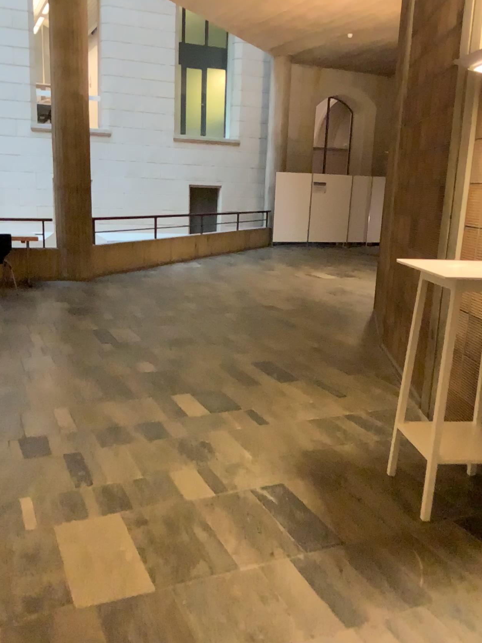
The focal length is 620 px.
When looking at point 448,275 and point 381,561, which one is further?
point 448,275

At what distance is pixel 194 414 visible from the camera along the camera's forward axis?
13.6ft

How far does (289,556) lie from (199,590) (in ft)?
1.44

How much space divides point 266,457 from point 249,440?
265 millimetres

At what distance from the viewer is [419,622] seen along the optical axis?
2.19 metres

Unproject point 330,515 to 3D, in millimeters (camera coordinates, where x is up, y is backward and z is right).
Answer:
(-921, -2900, 423)

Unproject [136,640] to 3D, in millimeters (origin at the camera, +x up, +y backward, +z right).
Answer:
(-1074, -2058, -353)

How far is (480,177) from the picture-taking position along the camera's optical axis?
11.7ft

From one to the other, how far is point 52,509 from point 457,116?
332 centimetres

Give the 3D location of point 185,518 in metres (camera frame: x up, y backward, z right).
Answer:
(-0.91, -2.83, -0.26)

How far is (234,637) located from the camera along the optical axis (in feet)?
6.87

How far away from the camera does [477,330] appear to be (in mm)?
3515

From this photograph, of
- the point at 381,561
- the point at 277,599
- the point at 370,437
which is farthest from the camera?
the point at 370,437

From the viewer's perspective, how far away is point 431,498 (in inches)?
114

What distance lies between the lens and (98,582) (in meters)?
2.35

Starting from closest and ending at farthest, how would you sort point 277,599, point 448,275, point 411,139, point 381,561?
point 277,599
point 381,561
point 448,275
point 411,139

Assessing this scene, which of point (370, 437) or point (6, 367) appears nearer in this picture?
point (370, 437)

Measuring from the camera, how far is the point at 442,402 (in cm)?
281

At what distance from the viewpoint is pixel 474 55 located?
11.7 ft

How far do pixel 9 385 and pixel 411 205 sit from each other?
10.9ft

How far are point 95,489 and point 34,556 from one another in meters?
0.59

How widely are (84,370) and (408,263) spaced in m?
2.93
